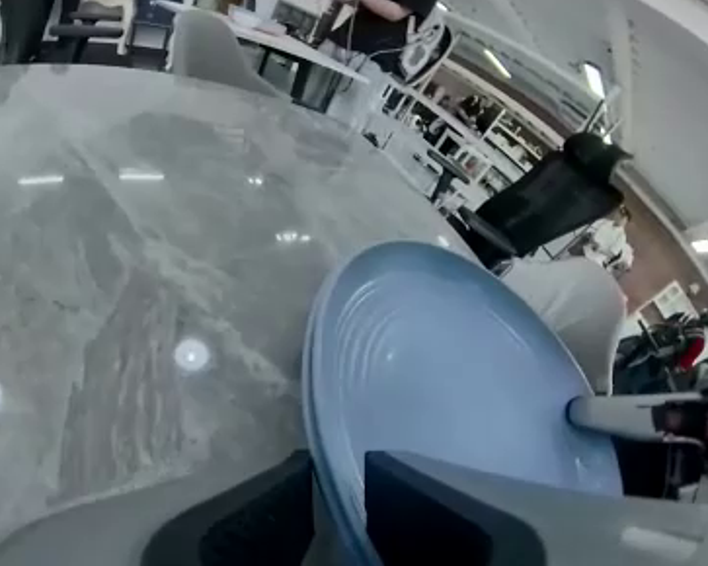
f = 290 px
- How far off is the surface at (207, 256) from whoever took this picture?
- 15.9 cm
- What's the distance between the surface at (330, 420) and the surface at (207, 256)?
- 11.8 cm
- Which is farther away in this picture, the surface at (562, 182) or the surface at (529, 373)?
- The surface at (562, 182)
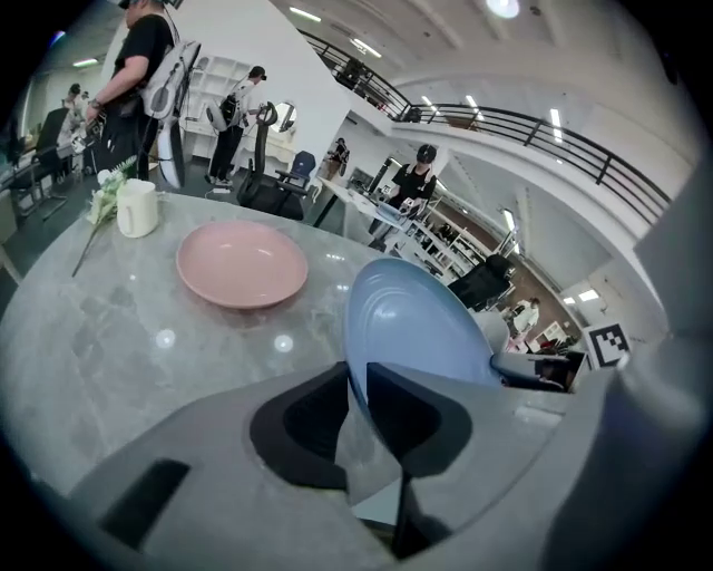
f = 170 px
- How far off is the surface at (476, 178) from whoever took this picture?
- 335.6 cm
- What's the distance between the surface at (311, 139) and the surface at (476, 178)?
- 397.6 cm
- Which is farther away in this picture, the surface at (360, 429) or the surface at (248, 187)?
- The surface at (248, 187)
